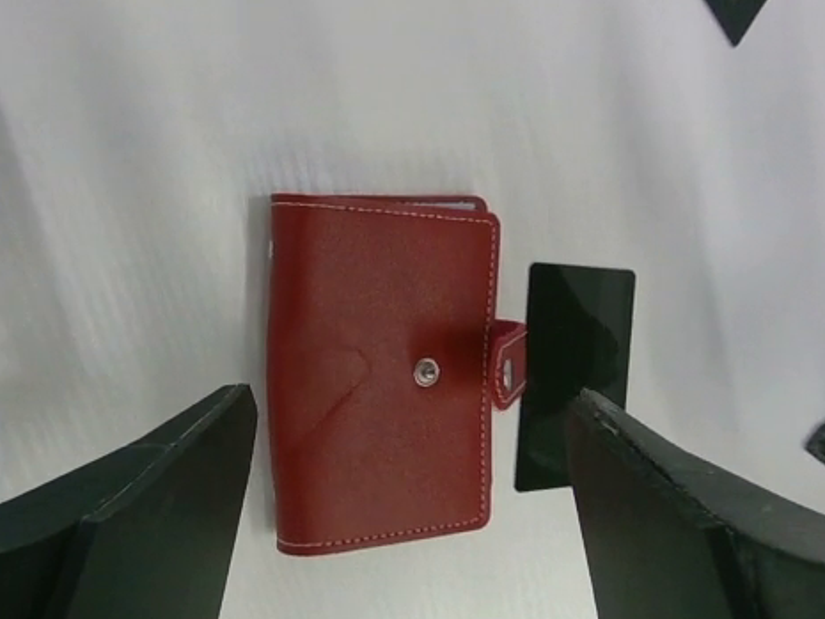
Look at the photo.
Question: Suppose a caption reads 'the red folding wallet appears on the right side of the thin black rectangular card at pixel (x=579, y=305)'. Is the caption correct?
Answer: no

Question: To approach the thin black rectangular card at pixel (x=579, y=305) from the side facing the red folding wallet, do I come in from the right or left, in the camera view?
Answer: left

